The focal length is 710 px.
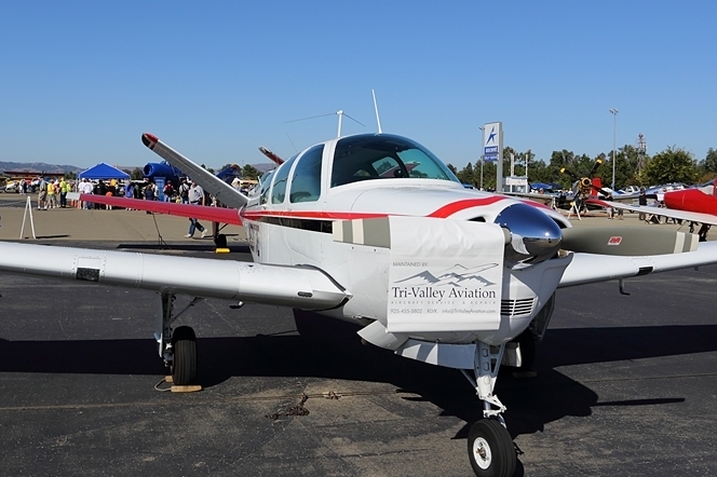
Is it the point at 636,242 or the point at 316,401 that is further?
the point at 316,401

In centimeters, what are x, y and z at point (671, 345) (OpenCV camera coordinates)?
(377, 132, 938)

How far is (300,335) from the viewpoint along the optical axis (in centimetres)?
916

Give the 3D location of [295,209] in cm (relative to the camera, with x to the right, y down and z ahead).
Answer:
(-60, -27, 658)

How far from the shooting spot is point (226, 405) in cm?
615

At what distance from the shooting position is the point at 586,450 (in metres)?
5.52

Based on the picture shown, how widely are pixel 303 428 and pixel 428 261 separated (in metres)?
1.94

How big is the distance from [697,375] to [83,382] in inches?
247

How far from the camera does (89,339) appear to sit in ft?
27.5

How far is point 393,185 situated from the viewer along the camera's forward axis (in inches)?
238

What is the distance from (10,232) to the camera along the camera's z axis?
2136 cm

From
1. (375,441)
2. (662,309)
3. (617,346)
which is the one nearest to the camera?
(375,441)

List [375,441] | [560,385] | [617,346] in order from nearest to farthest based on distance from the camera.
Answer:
[375,441]
[560,385]
[617,346]

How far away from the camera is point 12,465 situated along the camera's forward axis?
448 centimetres

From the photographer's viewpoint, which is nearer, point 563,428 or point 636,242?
point 636,242

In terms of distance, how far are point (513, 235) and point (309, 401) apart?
2.70 m

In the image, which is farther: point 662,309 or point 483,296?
point 662,309

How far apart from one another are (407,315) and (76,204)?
39.6m

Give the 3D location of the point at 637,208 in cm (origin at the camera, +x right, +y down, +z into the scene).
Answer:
(689, -74, 1913)

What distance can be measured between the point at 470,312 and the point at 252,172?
62.0 meters

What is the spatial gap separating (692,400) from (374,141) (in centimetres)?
374

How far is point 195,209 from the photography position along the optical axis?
15.0 m

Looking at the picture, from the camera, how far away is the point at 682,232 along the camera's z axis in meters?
5.16
